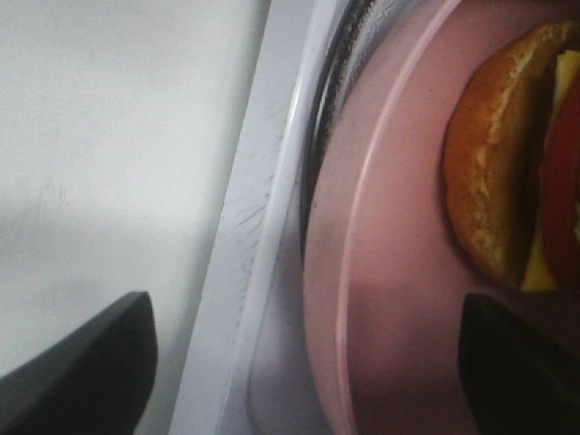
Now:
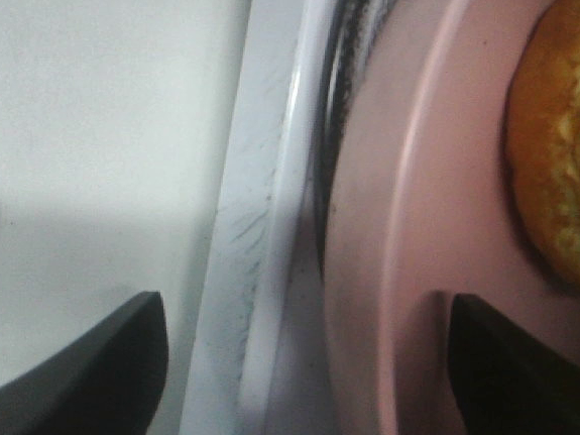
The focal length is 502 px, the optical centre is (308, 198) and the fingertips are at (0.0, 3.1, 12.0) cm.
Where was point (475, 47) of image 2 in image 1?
[423, 93]
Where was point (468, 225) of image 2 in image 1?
[411, 225]
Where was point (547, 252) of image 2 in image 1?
[468, 248]
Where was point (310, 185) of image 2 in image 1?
[297, 188]
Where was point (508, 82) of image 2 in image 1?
[447, 120]
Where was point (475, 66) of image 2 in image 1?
[423, 107]
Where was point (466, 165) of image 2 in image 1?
[412, 180]
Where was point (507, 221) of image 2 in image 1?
[442, 224]
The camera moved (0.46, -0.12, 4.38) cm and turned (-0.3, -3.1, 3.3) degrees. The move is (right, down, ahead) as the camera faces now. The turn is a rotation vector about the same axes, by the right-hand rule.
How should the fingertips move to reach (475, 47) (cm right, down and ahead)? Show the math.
Match in image 1: (423, 93)
Lens distortion: small
With the camera's turn undone = (423, 93) rotated by (0.3, 3.1, -3.3) degrees = (446, 81)
Shift in y = 81 - 47 = 34 px
Pixels from centre = 81 - 198 = -117 px
Depth = (focal length * move down - pixels from centre * move ahead) / shift = (502 * (-0.12) - (-117) * 4.38) / 34 = (-60.24 - (-512.46)) / 34 = 452.22 / 34 = 13.3 cm
Right of the camera = (x - centre x) * depth / focal length = (475 - 308) * 13.3 / 502 = 4.4 cm
Down from the camera = (y - centre y) * depth / focal length = (47 - 198) * 13.3 / 502 = -4.0 cm
Offset = (right, down, depth) - fingertips = (4.4, -4.0, 13.3) - (0.0, 3.1, 12.0) = (4.4, -7.1, 1.3) cm
Between the fingers? no
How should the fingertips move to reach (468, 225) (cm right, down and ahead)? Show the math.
Match in image 1: (411, 225)
Lens distortion: small
With the camera's turn undone = (411, 225) rotated by (0.3, 3.1, -3.3) degrees = (441, 216)
Shift in x = 441 - 468 = -27 px
Pixels from centre = 441 - 308 = 133 px
Depth = (focal length * move right - pixels from centre * move ahead) / shift = (502 * 0.46 - 133 * 4.38) / (-27) = (230.92 - 582.54) / (-27) = -351.62 / (-27) = 13.0 cm
Right of the camera = (x - centre x) * depth / focal length = (468 - 308) * 13.0 / 502 = 4.1 cm
Down from the camera = (y - centre y) * depth / focal length = (225 - 198) * 13.0 / 502 = 0.7 cm
Offset = (right, down, depth) - fingertips = (4.1, 0.7, 13.0) - (0.0, 3.1, 12.0) = (4.1, -2.4, 1.0) cm
Between the fingers? no
